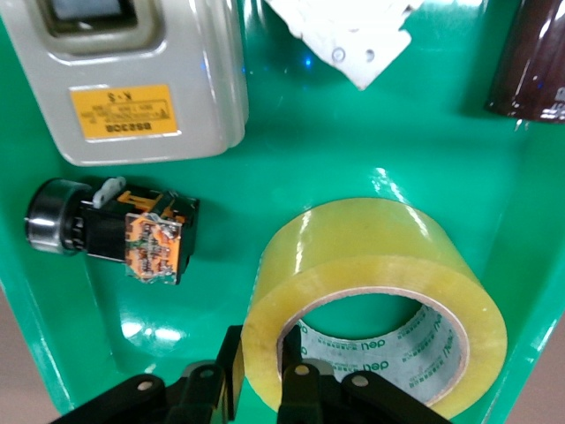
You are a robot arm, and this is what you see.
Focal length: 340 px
Depth reading at the surface at x=154, y=59 (millimeters)? A rough figure will do.
~94 millimetres

Does the surface at x=501, y=271 sit beyond the 300 millimetres mark from the camera?
no

quick q: the surface at x=256, y=24 under 57 millimetres from the cam?
no

Please tell me the depth of the surface at x=199, y=25 as seen from the camera. [millimeters] A rough figure will do.
~91 millimetres

How far apart, point to point, are the surface at x=437, y=244 and the surface at x=201, y=352 (millimeters)? A rough figure will do.
~160 millimetres

How much is the distance from the surface at x=154, y=59 to the surface at x=501, y=271 (millimeters)? A rough figure will do.
~175 millimetres

Distance from the surface at x=199, y=25 to the surface at x=503, y=270 (millimeters)? A rough figure will do.
~168 millimetres

